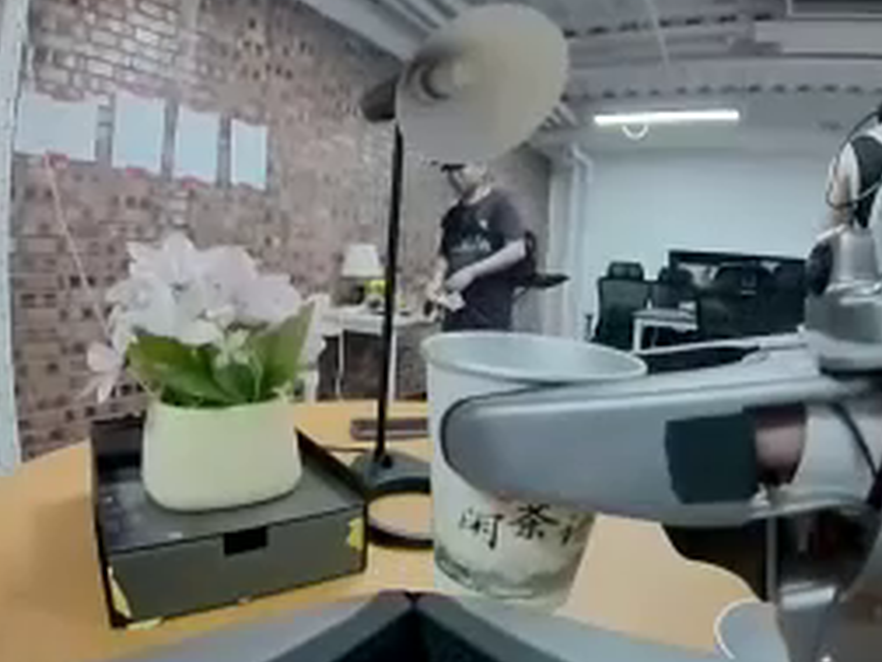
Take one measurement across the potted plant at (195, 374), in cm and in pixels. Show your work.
True size: about 15.9 cm
Endpoints: (88, 358), (292, 390)
Size in pixels = sqrt((292 - 88)^2 + (390 - 358)^2) = 206 px
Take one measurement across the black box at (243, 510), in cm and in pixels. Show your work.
True size: about 19.4 cm
Endpoints: (97, 525), (362, 499)
Size in pixels = sqrt((362 - 97)^2 + (525 - 499)^2) = 266 px
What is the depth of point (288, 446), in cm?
40.9
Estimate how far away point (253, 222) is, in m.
2.346
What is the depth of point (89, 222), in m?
1.696
